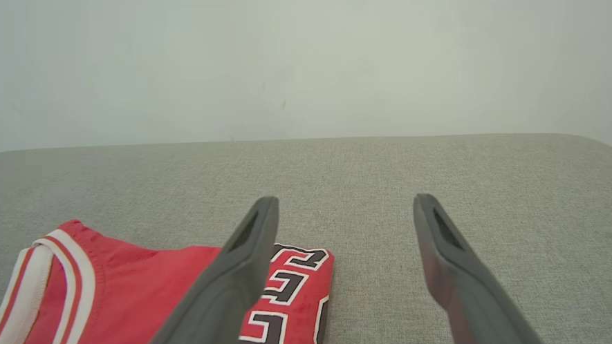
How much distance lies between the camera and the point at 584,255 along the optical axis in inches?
8.96

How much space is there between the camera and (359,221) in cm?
29.5

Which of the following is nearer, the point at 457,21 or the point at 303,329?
the point at 303,329

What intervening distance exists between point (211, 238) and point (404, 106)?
0.449 meters

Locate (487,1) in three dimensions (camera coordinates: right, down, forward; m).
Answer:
(0.291, -0.277, 0.516)

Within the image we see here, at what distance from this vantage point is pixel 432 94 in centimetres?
59.8

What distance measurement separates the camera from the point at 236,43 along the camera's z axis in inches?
24.83

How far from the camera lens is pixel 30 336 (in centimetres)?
22.3

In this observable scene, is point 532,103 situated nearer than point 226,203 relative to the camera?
No

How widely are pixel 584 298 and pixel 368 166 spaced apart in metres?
0.240

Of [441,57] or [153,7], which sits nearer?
[441,57]

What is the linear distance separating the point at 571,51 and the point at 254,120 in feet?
1.919

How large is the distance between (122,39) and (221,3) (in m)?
0.205

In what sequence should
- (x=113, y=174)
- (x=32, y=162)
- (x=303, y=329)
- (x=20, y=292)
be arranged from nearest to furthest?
(x=303, y=329) → (x=20, y=292) → (x=113, y=174) → (x=32, y=162)

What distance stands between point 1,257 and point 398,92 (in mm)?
569

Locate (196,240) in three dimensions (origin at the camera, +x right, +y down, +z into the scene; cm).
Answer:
(-9.4, 5.9, 30.5)

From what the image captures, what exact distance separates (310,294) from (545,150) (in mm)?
370

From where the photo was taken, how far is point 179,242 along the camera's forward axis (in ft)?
1.002

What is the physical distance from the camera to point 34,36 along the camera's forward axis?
704mm

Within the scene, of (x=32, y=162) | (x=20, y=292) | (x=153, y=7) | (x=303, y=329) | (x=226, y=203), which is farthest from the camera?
(x=153, y=7)

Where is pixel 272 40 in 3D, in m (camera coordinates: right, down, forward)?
(-0.056, -0.230, 0.617)

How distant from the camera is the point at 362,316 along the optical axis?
214mm

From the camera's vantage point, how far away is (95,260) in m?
0.252
